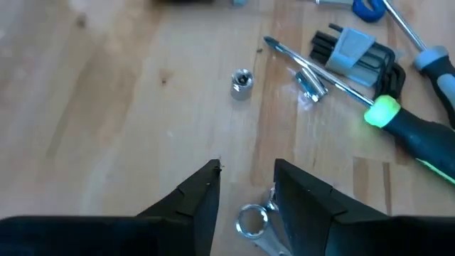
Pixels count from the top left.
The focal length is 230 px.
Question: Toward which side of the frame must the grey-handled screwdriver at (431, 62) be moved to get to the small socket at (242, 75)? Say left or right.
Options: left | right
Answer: left

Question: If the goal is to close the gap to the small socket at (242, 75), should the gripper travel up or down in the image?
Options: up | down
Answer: up

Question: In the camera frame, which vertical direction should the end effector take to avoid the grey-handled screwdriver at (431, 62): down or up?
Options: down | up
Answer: down

